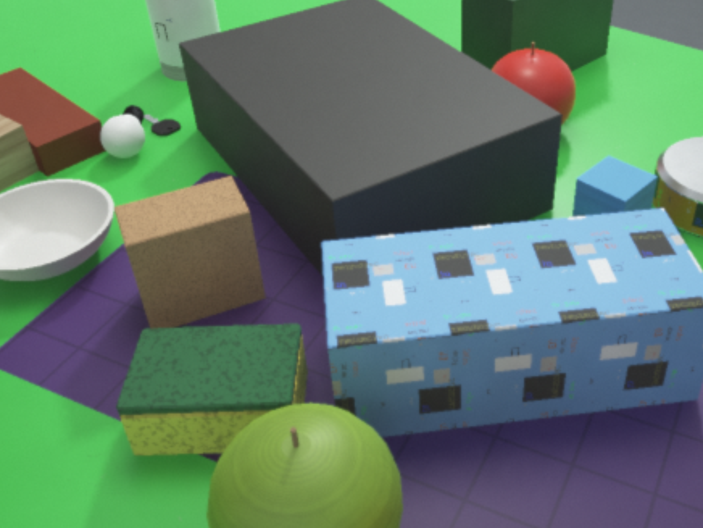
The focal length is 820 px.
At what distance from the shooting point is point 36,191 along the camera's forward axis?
596 mm

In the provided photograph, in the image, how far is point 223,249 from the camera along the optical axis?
49.1 cm

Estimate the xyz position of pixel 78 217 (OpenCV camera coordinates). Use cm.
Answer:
(-19.3, -3.4, 59.5)

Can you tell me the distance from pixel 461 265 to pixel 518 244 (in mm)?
35

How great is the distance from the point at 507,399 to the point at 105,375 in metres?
0.231

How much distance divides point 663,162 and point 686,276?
0.553 feet

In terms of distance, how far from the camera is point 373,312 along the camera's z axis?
1.331ft

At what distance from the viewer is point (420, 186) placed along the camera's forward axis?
0.496 m

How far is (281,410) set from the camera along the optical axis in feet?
1.192

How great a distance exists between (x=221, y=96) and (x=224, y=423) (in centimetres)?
26.6

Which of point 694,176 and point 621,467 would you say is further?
point 694,176

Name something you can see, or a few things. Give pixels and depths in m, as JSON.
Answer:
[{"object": "box", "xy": [370, 126], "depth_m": 0.528}, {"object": "block", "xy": [540, 7], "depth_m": 0.660}]

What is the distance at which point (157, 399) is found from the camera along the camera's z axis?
0.417 meters

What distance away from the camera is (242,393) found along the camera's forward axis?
0.416 meters

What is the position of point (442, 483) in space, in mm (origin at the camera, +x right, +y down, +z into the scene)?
(46, 109, 411)

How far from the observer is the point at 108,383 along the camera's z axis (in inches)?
18.96
